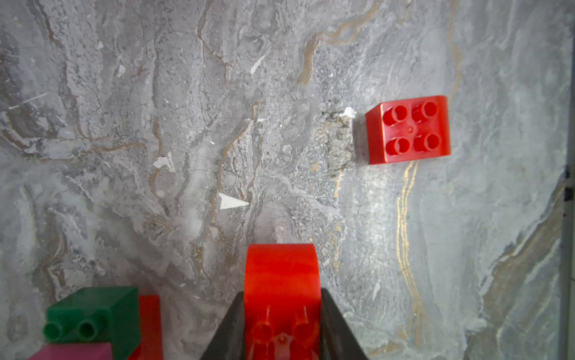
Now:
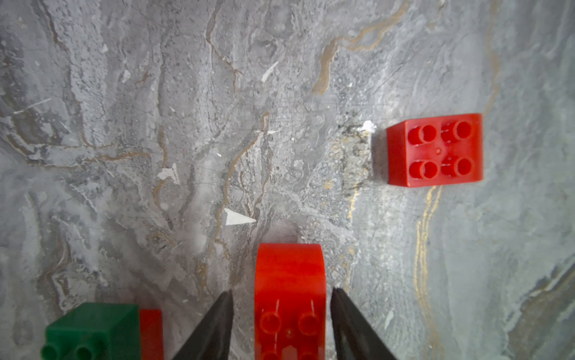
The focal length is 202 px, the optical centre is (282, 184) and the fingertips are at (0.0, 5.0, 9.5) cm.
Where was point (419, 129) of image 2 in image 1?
[392, 110]
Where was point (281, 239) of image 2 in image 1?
[273, 221]
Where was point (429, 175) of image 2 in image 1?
[402, 150]
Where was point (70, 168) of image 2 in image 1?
[67, 160]
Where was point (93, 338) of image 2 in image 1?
[96, 314]
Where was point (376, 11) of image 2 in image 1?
[351, 9]
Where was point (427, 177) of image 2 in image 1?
[401, 152]
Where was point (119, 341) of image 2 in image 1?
[121, 316]
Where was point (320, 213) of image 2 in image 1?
[309, 193]
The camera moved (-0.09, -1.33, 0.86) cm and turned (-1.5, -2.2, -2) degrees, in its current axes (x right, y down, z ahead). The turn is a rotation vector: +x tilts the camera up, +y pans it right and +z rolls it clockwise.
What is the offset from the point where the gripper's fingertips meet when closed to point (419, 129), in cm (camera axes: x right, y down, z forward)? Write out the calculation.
Match in image 1: (392, 110)
Lens distortion: small, but non-square pixels can throw off triangulation
Depth ~ 9.7 cm
Right of the camera = (x - centre x) * depth / focal length = (419 - 282) * 9.7 / 202 = 6.6 cm
Down from the camera = (y - centre y) * depth / focal length = (129 - 184) * 9.7 / 202 = -2.6 cm
Offset = (right, down, depth) - fingertips = (6.6, -2.6, 9.7) - (0.0, 5.0, 9.5) = (6.6, -7.6, 0.2) cm
Between the fingers? no
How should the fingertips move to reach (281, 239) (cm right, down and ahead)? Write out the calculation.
Match in image 1: (273, 221)
Lens distortion: small
Without the rotation = (273, 221) rotated by (1.5, 2.2, 2) degrees = (280, 215)
Parallax in y = 215 - 239 = -24 px
Pixels from centre = 215 - 184 = 31 px
Depth = (focal length * move down - pixels from centre * move ahead) / parallax = (202 * (-1.33) - 31 * 0.86) / (-24) = (-268.66 - 26.66) / (-24) = -295.32 / (-24) = 12.3 cm
Right of the camera ~ 0.0 cm
Down from the camera ~ 3.2 cm
Offset = (right, down, depth) - fingertips = (0.0, 3.2, 12.3) - (0.0, 5.0, 9.5) = (0.0, -1.8, 2.8) cm
Between the fingers? no
